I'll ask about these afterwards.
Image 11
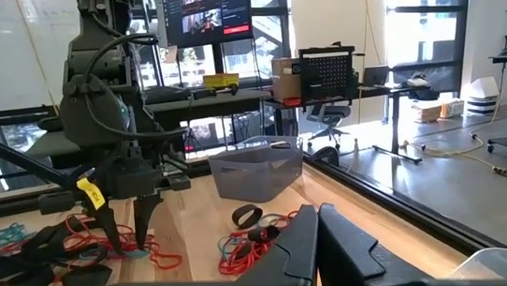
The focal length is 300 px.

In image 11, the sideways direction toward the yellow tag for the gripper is left.
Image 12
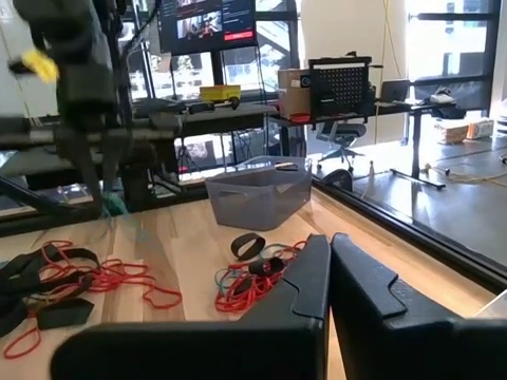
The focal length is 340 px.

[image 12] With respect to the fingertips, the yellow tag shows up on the left side of the frame.
